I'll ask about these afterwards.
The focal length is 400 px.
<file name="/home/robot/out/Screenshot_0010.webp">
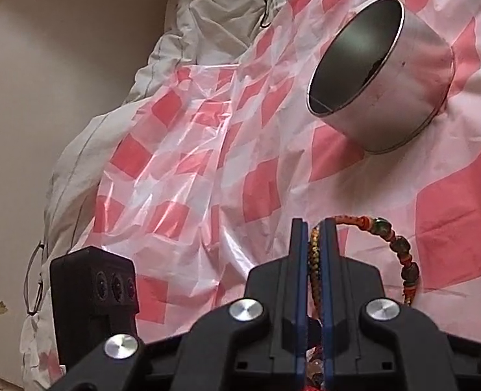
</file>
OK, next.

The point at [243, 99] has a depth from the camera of 591 mm.
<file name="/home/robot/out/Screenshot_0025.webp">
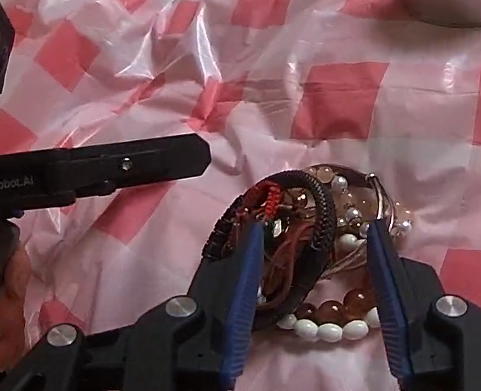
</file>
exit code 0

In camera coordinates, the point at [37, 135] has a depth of 359 mm.
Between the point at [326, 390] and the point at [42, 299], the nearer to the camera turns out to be the point at [326, 390].
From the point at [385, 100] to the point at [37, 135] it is 323 mm.
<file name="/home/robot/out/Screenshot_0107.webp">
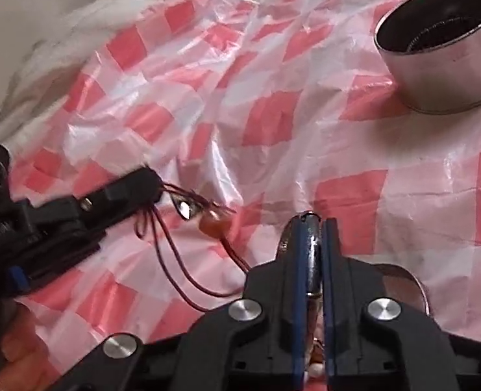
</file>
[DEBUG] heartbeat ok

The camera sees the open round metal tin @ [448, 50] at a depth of 192 mm.
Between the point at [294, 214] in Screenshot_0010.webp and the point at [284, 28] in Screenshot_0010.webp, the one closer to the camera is the point at [294, 214] in Screenshot_0010.webp.
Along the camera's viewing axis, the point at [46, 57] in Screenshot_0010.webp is 916 mm out.
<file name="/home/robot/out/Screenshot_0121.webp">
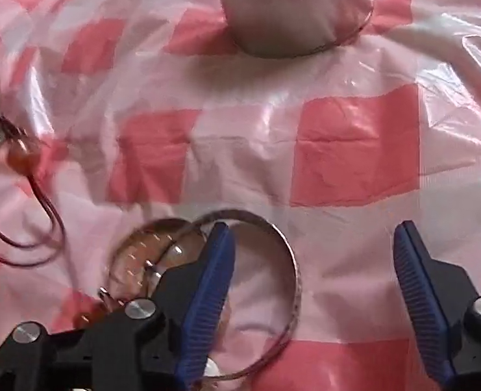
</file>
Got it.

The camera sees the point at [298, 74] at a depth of 206 mm.
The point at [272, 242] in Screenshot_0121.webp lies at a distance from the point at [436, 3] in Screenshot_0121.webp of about 161 mm.
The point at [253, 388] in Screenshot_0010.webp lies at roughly 75 mm from the camera.
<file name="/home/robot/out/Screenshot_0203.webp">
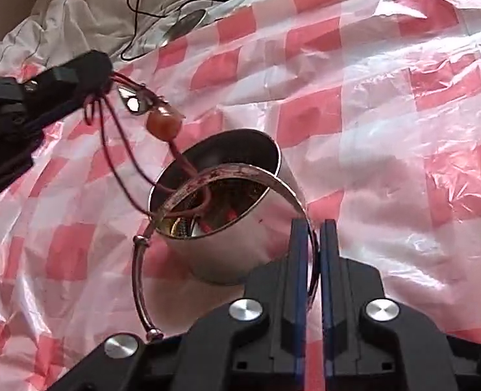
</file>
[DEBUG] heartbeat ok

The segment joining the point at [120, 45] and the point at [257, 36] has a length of 428 mm.
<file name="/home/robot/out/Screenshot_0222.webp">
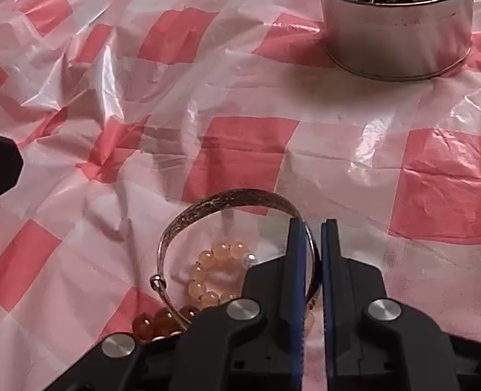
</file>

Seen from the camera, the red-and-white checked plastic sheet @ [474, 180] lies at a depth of 144 mm.
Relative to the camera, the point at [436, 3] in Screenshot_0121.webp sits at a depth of 186 mm.
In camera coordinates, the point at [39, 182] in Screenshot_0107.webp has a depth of 445 mm.
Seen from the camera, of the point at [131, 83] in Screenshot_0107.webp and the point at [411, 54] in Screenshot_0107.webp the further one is the point at [131, 83] in Screenshot_0107.webp.
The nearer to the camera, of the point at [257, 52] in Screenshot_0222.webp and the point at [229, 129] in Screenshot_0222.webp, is the point at [229, 129] in Screenshot_0222.webp.
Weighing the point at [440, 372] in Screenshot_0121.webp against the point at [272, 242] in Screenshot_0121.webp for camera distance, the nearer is the point at [440, 372] in Screenshot_0121.webp.
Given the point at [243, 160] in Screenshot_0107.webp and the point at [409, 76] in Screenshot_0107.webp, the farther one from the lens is the point at [243, 160] in Screenshot_0107.webp.
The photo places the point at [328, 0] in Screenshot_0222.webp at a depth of 203 mm.
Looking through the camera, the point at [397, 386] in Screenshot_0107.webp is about 64 mm away.
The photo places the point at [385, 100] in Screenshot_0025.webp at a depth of 204 mm.
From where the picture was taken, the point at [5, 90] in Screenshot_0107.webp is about 710 mm away.
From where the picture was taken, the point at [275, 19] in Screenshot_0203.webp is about 435 mm away.
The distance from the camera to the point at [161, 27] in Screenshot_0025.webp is 407 mm.
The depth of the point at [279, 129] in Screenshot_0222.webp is 204 mm.
